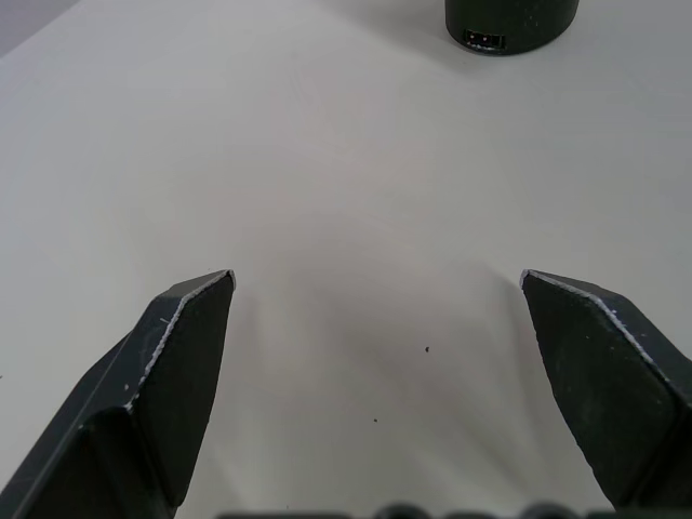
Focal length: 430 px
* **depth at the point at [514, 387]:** 0.100 meters
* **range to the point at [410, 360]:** 0.109 meters
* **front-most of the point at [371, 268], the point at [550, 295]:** The point at [550, 295]
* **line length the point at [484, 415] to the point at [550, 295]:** 0.032 meters
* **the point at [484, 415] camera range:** 0.099 meters
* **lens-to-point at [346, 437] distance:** 0.103 meters
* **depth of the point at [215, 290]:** 0.091 meters
